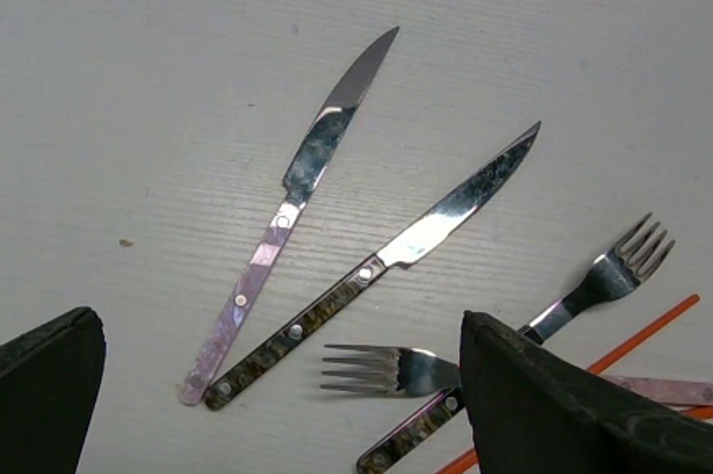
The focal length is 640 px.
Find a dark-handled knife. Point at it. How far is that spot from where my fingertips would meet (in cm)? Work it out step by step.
Where the fingertips would meet: at (278, 325), depth ≈ 14.9 cm
Dark-handled knife: at (461, 205), depth ≈ 34.5 cm
Forward = object depth - fingertip depth = 34.5 - 14.9 = 19.6 cm
Right of the fingertips ≈ 9.1 cm
Down from the fingertips ≈ -4.2 cm
Distance = √(forward² + right² + down²) = √(19.6² + 9.1² + (-4.2)²) = 22.0 cm
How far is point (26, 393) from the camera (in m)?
0.11
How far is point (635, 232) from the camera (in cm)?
34.4
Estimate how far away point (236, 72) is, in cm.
35.5
